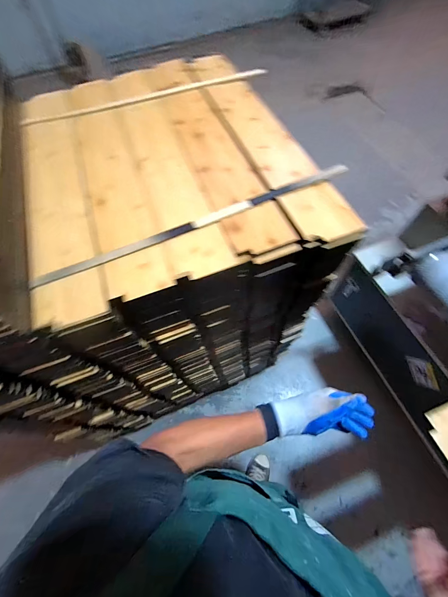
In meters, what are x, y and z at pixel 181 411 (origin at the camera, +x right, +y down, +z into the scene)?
(-0.225, 0.590, 1.397)

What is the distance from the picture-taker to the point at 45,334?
429mm

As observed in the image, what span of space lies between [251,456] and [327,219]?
3.946 ft

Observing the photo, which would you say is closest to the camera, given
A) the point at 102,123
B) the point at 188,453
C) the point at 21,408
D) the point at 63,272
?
the point at 188,453

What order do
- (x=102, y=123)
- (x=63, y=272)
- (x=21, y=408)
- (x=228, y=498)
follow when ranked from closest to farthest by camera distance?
1. (x=228, y=498)
2. (x=63, y=272)
3. (x=21, y=408)
4. (x=102, y=123)

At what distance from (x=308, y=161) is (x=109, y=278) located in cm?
46.7

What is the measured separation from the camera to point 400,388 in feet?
3.95

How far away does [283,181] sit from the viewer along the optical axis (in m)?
0.53

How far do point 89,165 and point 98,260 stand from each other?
0.28 m

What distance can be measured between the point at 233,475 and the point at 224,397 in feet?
3.21

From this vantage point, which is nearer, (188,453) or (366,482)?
(188,453)

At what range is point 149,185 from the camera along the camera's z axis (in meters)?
0.57

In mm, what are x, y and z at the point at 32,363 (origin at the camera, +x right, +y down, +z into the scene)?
(-333, 114, 463)

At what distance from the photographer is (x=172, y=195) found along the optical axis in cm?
54.7

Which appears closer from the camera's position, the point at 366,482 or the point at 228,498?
the point at 228,498

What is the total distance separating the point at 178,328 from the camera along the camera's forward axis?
0.60 meters

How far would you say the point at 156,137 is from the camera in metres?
0.64

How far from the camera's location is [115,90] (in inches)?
28.76

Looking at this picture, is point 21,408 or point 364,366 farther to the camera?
point 364,366

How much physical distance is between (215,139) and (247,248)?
0.34 m

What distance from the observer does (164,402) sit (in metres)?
1.18

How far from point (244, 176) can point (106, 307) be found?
14.68 inches

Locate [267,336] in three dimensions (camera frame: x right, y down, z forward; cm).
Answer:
(15.6, 13.4, 95.2)
